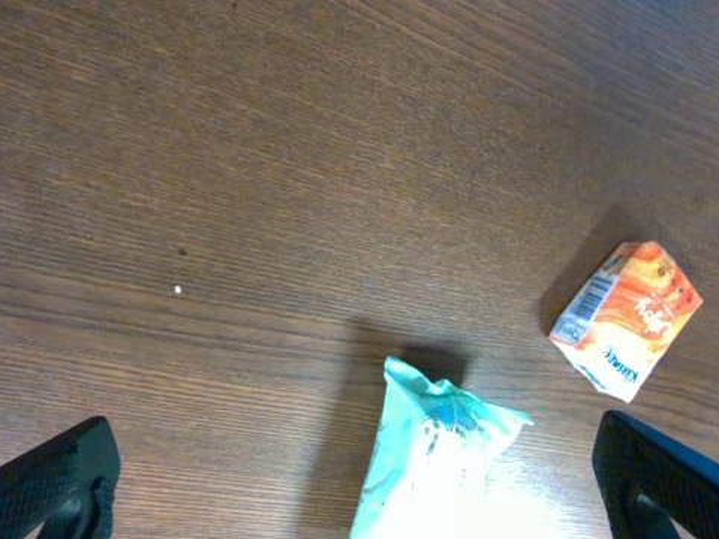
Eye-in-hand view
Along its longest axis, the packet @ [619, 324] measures 8.0 cm.
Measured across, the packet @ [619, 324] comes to 5.6 cm.
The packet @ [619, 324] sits 25.6 cm from the camera.
